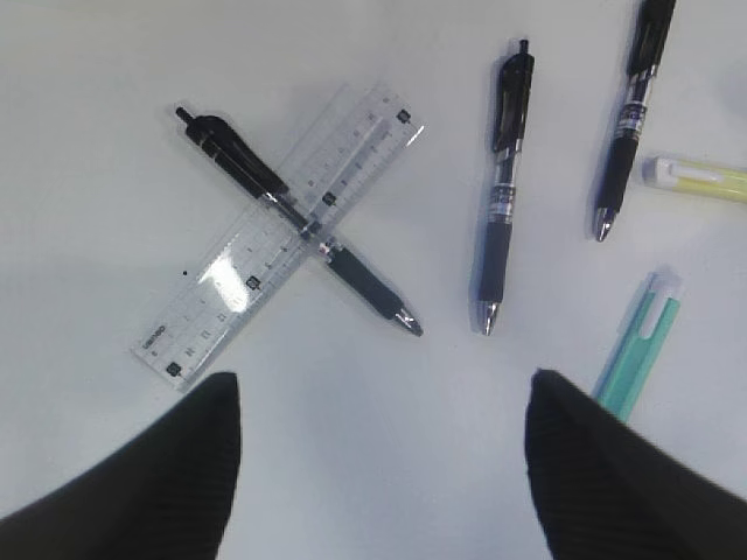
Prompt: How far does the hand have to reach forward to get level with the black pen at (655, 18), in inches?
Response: 8.9 in

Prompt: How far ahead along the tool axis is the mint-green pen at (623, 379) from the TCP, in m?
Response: 0.142 m

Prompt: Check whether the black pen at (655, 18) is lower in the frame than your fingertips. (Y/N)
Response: N

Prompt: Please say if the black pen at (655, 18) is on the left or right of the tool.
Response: Right

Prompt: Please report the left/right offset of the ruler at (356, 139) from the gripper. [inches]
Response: Left 0.5 in

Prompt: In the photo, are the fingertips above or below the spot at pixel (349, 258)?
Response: Below

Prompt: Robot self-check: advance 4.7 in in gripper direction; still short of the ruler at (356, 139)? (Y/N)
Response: Y

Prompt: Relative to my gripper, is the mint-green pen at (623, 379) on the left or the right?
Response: Right

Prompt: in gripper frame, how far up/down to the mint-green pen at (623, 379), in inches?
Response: Down 3.3 in

